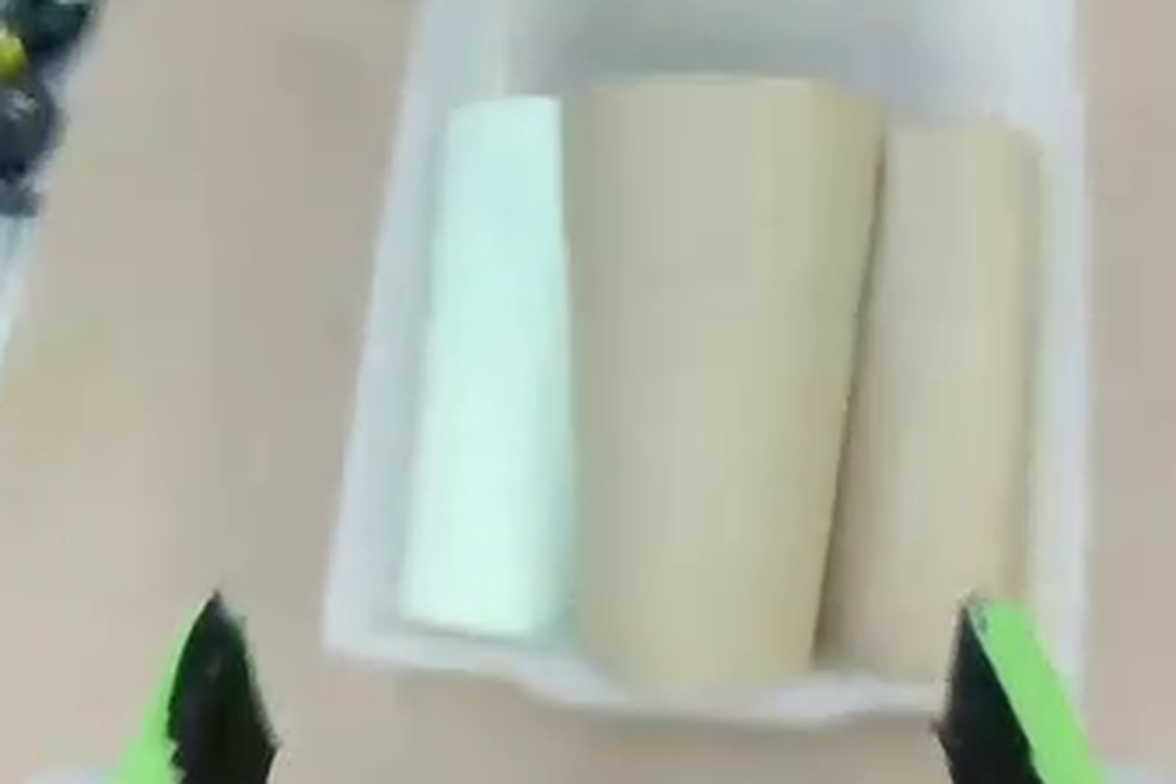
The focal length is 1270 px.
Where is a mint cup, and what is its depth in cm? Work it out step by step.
Pixel: (502, 362)
Edge pixels: (484, 637), (502, 102)
Size in pixels = sqrt((502 - 484)**2 + (637 - 102)**2) = 535 px
Actual size ~ 15.6 cm
Distance from the camera = focal length * actual size / size in pixels = 1270 * 15.6 / 535 = 37.0 cm
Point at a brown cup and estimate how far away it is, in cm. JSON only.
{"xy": [726, 362], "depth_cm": 30.0}
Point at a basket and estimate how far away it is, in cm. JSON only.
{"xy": [1062, 68], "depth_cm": 36.8}
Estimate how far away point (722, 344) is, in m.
0.300
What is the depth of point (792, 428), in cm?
30.7
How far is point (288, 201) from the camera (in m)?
0.494
